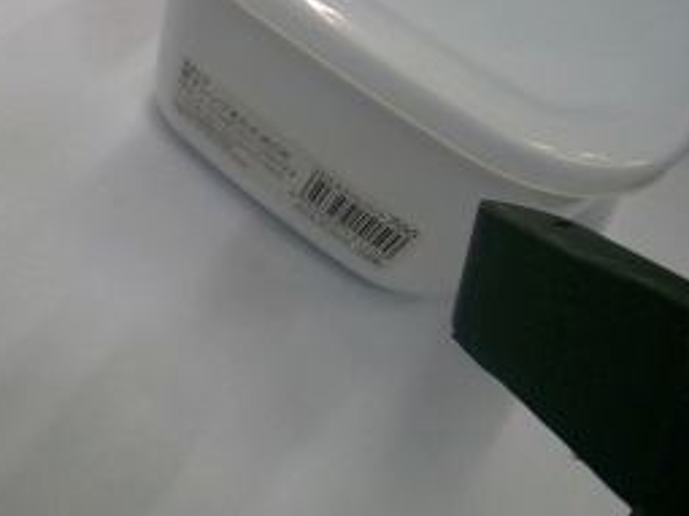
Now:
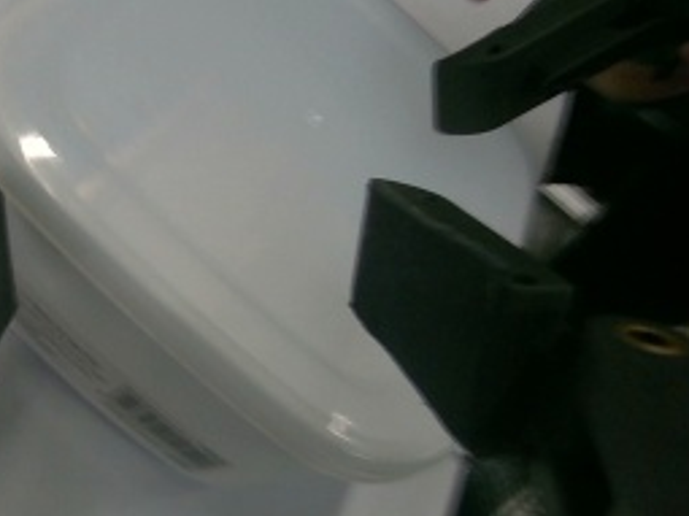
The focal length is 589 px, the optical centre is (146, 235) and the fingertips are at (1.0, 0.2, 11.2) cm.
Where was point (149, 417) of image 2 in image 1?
[339, 203]
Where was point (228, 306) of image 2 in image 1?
[425, 50]
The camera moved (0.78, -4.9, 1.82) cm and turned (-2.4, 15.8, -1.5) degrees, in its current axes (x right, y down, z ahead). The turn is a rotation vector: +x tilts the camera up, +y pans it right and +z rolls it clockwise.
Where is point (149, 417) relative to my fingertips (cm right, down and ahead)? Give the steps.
Match in image 1: (339, 203)
Lens distortion: small
Without the rotation = (339, 203) rotated by (2.4, -15.8, 1.5) degrees = (171, 183)
Parallax in y = 183 − 417 = -234 px
Pixels from centre = 183 − 235 = -52 px
Depth = (focal length × move down − pixels from centre × move ahead) / parallax = (589 × (-4.9) − (-52) × 1.82) / (-234) = (-2886.1 − (-94.64)) / (-234) = -2791.46 / (-234) = 11.9 cm
Right of the camera = (x − centre x) × depth / focal length = (149 − 146) × 11.9 / 589 = 0.1 cm
Down from the camera = (y − centre y) × depth / focal length = (417 − 235) × 11.9 / 589 = 3.7 cm
From the fingertips = (right, down, depth) − fingertips = (0.1, 3.7, 11.9) − (1.0, 0.2, 11.2) = (-0.9, 3.5, 0.7) cm
Between the fingers? no
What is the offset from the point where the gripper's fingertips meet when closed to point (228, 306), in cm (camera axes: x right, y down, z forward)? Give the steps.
Match in image 1: (425, 50)
Lens distortion: small
Without the rotation = (425, 50) rotated by (2.4, -15.8, 1.5) degrees = (252, 44)
Parallax in y = 44 − 306 = -262 px
Pixels from centre = 44 − 235 = -191 px
Depth = (focal length × move down − pixels from centre × move ahead) / parallax = (589 × (-4.9) − (-191) × 1.82) / (-262) = (-2886.1 − (-347.62)) / (-262) = -2538.48 / (-262) = 9.7 cm
Right of the camera = (x − centre x) × depth / focal length = (228 − 146) × 9.7 / 589 = 1.4 cm
Down from the camera = (y − centre y) × depth / focal length = (306 − 235) × 9.7 / 589 = 1.2 cm
From the fingertips = (right, down, depth) − fingertips = (1.4, 1.2, 9.7) − (1.0, 0.2, 11.2) = (0.4, 1.0, -1.5) cm
Between the fingers? yes
